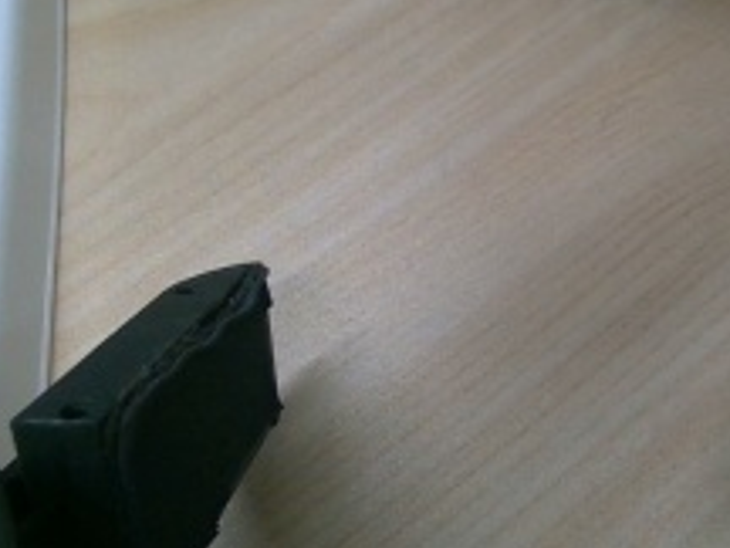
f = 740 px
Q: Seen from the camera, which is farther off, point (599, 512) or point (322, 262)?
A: Point (322, 262).
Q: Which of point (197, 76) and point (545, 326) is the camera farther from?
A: Point (197, 76).
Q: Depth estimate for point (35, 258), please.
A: 126 millimetres.
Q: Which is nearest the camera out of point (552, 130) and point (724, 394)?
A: Point (724, 394).
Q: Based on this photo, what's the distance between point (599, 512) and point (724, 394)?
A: 25 millimetres.
